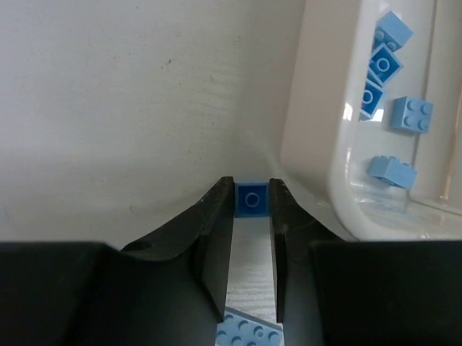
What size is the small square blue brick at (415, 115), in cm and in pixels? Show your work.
Real size ≈ 1.9 cm
Edges: (392, 111), (430, 118)
Apparent size = √((430 - 392)² + (118 - 111)²) = 39 px
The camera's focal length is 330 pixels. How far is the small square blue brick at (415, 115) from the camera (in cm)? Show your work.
Depth = focal length · real size / apparent size = 330 · 1.9 / 39 = 16.1 cm
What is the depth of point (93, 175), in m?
0.140
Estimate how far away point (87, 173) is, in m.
0.140
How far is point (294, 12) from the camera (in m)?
0.162
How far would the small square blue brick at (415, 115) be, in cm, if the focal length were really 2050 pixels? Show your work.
Depth = focal length · real size / apparent size = 2050 · 1.9 / 39 = 99.9 cm
